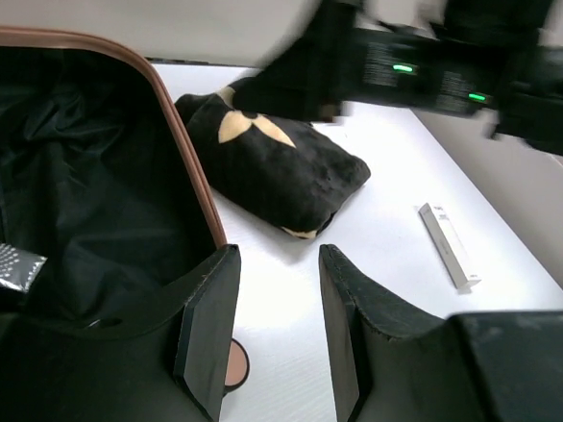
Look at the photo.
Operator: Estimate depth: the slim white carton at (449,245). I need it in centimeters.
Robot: 63.5 cm
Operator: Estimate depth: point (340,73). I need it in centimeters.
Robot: 26.4 cm
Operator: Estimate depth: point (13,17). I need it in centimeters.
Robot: 55.3 cm
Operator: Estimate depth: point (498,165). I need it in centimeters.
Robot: 81.3 cm
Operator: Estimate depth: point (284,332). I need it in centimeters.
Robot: 46.3 cm
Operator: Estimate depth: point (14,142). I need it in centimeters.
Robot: 46.2 cm
